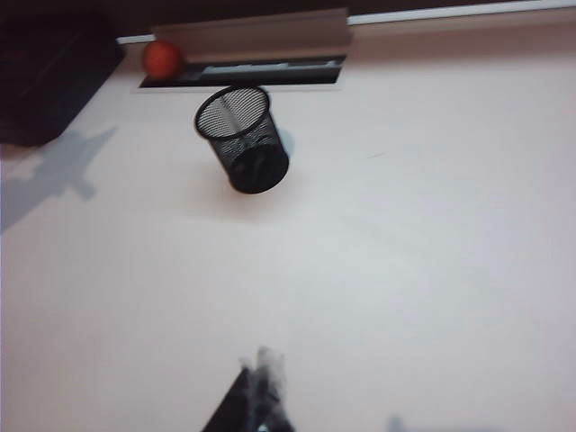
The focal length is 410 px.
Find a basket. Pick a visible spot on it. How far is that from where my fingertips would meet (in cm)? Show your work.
Where the fingertips would meet: at (254, 374), depth ≈ 9.6 cm
Basket: at (244, 137), depth ≈ 44.4 cm
Forward = object depth − fingertip depth = 44.4 − 9.6 = 34.8 cm
Right of the fingertips ≈ -4.4 cm
Down from the fingertips ≈ -12.1 cm
Straight-line distance = √(forward² + right² + down²) = √(34.8² + (-4.4)² + (-12.1)²) = 37.1 cm
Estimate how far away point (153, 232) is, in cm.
52.1
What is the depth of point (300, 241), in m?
0.46
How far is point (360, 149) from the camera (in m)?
0.51
